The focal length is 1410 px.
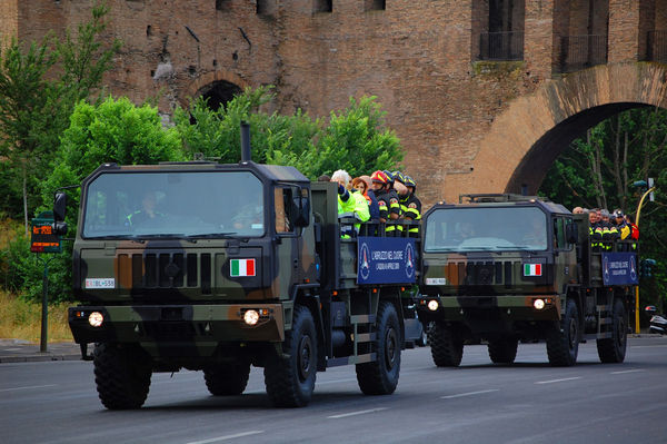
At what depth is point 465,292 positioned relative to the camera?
23.3 metres

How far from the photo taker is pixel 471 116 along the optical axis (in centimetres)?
4769

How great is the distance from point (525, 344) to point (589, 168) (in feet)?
77.9

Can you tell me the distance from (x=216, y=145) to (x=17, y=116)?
6136 millimetres

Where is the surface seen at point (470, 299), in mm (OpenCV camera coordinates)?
(2240, 1269, 23078)

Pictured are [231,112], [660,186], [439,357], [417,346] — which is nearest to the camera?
[439,357]

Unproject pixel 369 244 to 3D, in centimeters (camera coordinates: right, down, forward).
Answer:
(44, 27, 1734)

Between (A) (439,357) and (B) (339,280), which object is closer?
(B) (339,280)

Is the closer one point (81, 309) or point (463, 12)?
point (81, 309)

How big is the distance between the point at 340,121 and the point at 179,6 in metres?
6.86

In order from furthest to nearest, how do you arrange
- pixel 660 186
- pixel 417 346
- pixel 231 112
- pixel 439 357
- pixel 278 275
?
pixel 660 186, pixel 231 112, pixel 417 346, pixel 439 357, pixel 278 275

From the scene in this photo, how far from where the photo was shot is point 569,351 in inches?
935

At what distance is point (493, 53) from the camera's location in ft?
160

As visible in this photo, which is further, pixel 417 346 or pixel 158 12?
pixel 158 12

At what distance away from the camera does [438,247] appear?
2366 cm

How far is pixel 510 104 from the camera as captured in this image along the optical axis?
1849 inches

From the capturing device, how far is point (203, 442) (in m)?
11.6

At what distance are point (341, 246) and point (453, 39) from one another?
32133 mm

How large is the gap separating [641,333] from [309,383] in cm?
4278

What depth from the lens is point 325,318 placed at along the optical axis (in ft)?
52.7

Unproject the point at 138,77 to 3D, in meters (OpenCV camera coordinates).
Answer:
(-6.18, -4.58, 44.81)

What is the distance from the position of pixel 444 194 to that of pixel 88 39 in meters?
13.7

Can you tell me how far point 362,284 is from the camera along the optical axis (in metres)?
17.0
